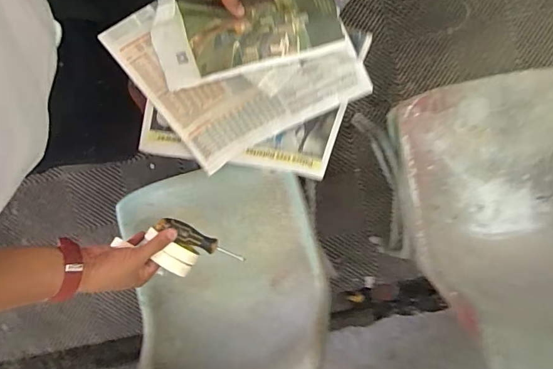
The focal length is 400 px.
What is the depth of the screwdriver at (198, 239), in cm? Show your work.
Edge pixels: (162, 218), (242, 261)
Real size across the line of sight: about 14.5 cm
Size in pixels = sqrt((242 - 162)^2 + (261 - 218)^2) = 91 px
Distance from the camera = focal length * real size / size in pixels = 400 * 14.5 / 91 = 63.7 cm
